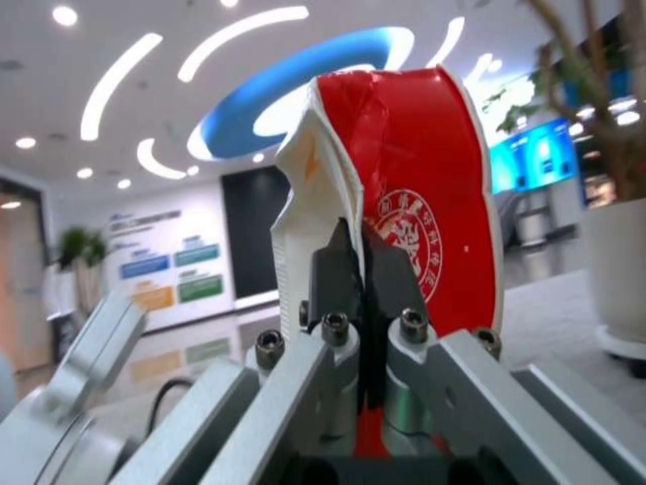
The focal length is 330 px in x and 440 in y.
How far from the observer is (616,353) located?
115.6 centimetres

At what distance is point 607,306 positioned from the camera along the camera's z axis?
119.7 cm

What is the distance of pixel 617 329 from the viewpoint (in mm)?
1179
